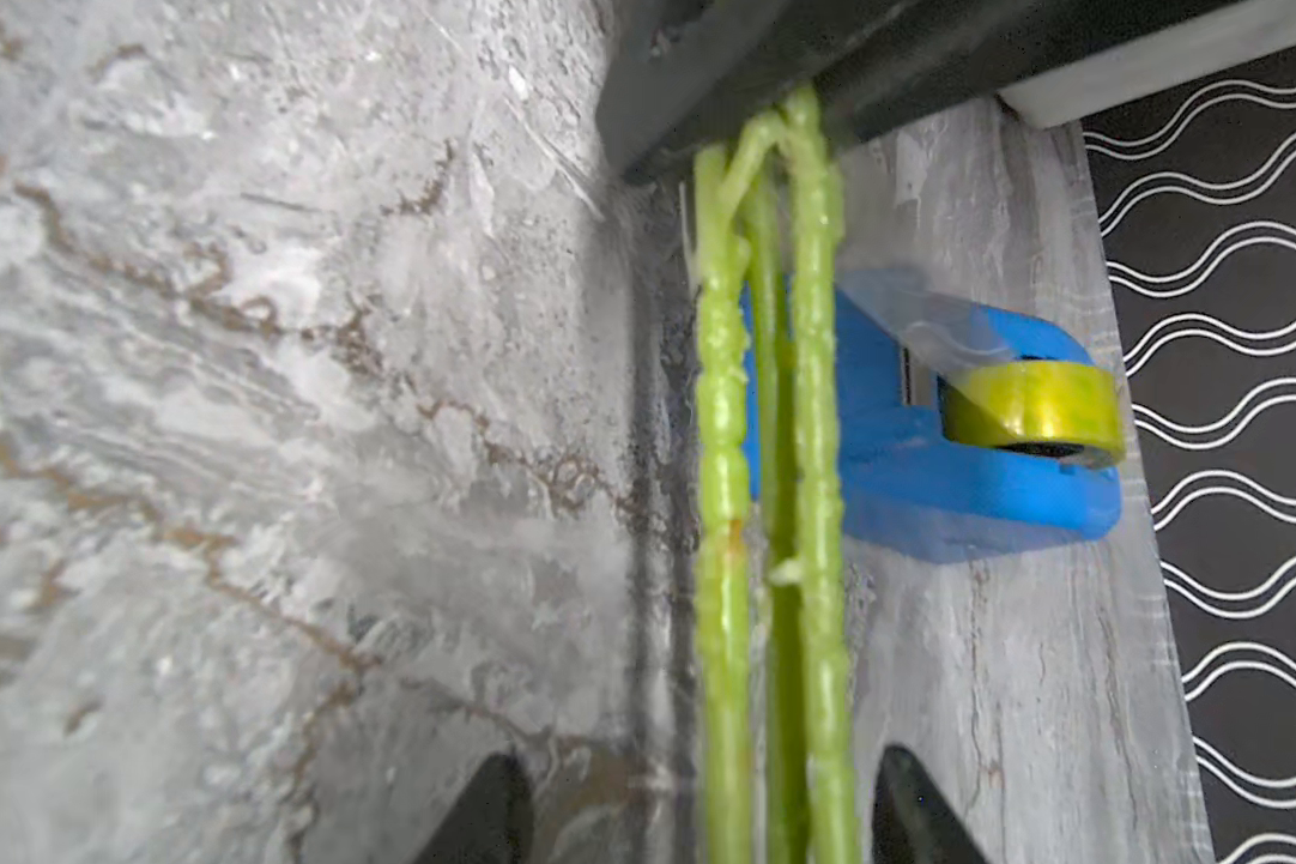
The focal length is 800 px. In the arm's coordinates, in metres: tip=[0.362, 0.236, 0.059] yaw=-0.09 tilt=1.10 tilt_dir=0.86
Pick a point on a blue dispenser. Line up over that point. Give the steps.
Blue dispenser: at (983, 483)
Going straight down, the gripper lands at: (709, 802)
Offset right in the picture ≈ 0.107 m
Offset up in the picture ≈ 0.052 m
Picture right, in the arm's axes = (cos(yaw), sin(yaw)) = (cos(-0.09), sin(-0.09)) = (0.996, -0.090)
Picture up, in the arm's axes = (-sin(yaw), cos(yaw)) = (0.090, 0.996)
Move = offset right × picture right + offset up × picture up = 0.107 × (0.996, -0.090) + 0.052 × (0.090, 0.996) = (0.111, 0.042) m
Target = tip + move = (0.362, 0.236) + (0.111, 0.042) = (0.473, 0.278) m
Distance to move = √(0.111² + 0.042²) = 0.119 m
Lined up to begin with (within 0.02 m)? 0.119 ≥ 0.02, so no
